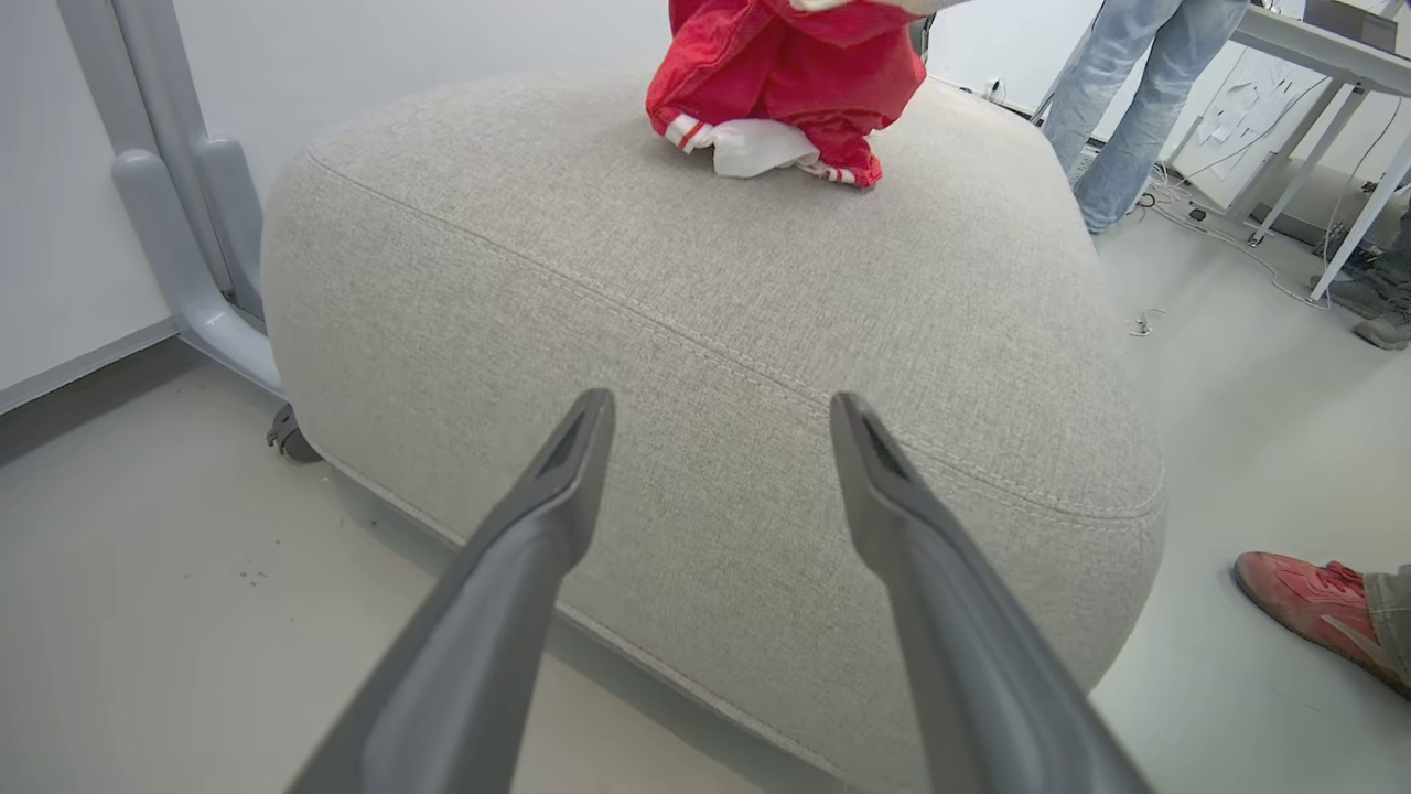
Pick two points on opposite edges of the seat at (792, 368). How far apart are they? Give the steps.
Actual span: about 48.1 cm
Edges: (381, 108), (1147, 594)
Apparent span = sqrt((1147 - 381)^2 + (594 - 108)^2) = 907 px
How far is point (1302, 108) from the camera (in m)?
1.868
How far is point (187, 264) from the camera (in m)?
0.484
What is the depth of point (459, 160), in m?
0.293
